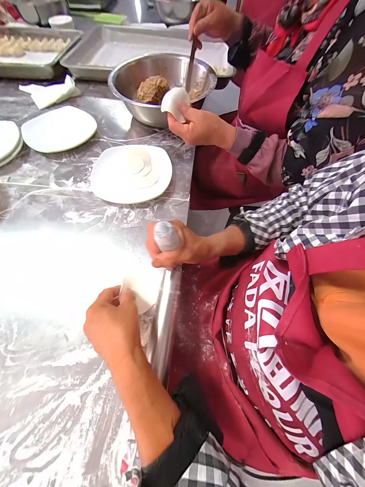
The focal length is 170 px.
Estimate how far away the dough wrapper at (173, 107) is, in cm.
33.3
